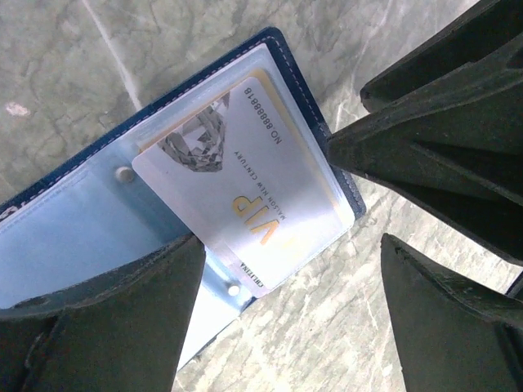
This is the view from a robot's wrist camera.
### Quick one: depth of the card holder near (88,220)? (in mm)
131 mm

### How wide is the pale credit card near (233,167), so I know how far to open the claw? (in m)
0.063 m

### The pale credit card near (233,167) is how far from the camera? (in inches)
5.4 in

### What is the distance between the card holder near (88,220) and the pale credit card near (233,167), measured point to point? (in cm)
5.7 cm

